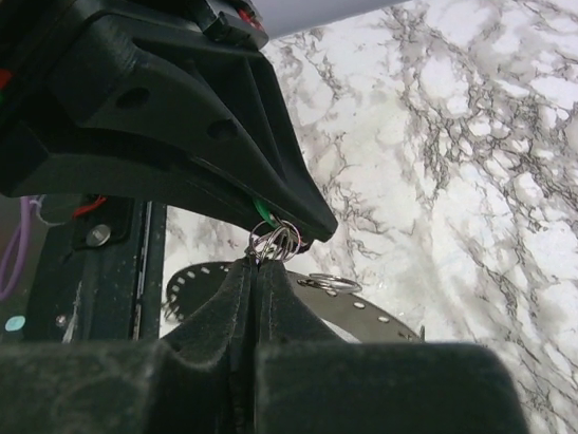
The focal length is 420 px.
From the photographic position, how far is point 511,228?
0.370 meters

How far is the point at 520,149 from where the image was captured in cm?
41.8

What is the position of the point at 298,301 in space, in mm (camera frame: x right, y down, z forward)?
(2, 20, 101)

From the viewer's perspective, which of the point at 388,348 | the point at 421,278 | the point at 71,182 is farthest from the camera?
the point at 421,278

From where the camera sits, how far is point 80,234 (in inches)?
18.80

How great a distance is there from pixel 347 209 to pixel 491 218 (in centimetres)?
13.3

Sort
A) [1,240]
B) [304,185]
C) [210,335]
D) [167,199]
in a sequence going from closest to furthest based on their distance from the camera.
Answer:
1. [210,335]
2. [167,199]
3. [304,185]
4. [1,240]

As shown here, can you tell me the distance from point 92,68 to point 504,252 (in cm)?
36.2

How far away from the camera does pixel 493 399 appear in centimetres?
3.0

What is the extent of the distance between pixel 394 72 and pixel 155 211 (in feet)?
1.137

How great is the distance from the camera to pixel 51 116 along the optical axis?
9.6 cm

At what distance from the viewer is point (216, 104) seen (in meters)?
0.109

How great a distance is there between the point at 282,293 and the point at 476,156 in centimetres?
38.0

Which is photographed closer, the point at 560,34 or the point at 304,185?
the point at 304,185

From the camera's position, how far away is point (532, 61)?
48.7cm

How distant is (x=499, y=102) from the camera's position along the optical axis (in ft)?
1.511

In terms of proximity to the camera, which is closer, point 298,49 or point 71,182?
point 71,182

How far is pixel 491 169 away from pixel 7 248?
1.831ft

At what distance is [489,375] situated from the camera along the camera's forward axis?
0.103ft

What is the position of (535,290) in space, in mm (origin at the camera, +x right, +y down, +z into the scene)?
(198, 59, 334)

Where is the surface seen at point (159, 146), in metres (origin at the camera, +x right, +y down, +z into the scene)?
(-0.039, -0.021, 0.123)

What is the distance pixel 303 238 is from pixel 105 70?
0.105m
